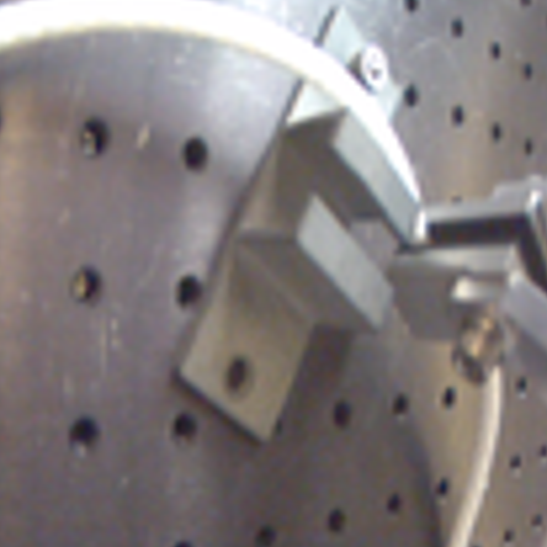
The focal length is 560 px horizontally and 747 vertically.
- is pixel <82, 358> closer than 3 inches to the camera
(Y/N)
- N
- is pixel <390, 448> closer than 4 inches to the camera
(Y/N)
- N
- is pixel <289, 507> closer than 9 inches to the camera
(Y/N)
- Y
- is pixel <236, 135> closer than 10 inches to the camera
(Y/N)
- Y
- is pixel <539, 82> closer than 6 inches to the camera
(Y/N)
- N
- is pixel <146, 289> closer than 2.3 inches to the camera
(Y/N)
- N
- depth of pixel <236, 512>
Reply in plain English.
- That's 5.4 inches.
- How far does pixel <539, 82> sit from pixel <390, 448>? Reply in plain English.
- approx 5.4 inches
